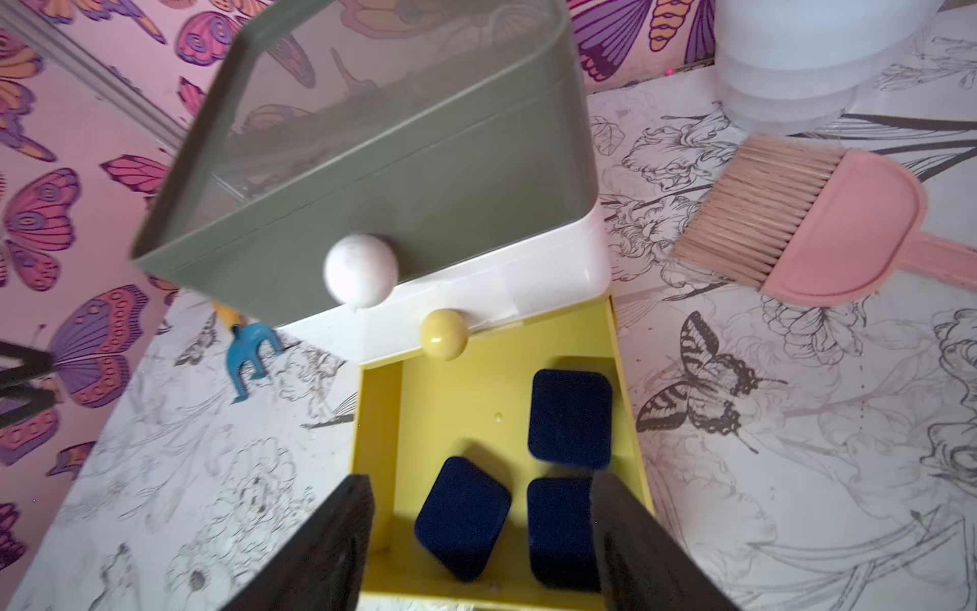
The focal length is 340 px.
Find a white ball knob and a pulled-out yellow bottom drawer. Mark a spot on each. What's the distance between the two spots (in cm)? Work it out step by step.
White ball knob: pixel (361, 268), depth ≈ 13.4 cm
Pulled-out yellow bottom drawer: pixel (454, 407), depth ≈ 29.7 cm
Difference in the image plane ≈ 10.1 cm
Depth difference = 29.7 − 13.4 = 16.3 cm
Distance = √(difference in the image plane² + depth difference²) = √(10.1² + 16.3²) = 19.2 cm
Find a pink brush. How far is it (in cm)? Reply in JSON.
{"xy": [825, 228], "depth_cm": 23.4}
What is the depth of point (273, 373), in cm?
40.3
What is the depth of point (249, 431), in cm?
38.0
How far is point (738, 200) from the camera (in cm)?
26.2
